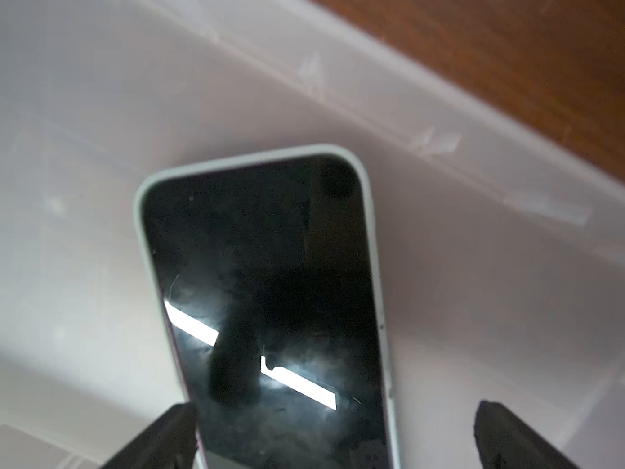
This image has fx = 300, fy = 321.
**Report the horizontal and vertical correction that brings the gripper in line with the phone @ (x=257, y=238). Report lengths in centimetres.**
left by 2.2 centimeters and up by 4.4 centimeters

**What's the forward offset of the phone from the fingertips along the tool axis? Report lengths in centimetres.**
approximately 3.4 centimeters

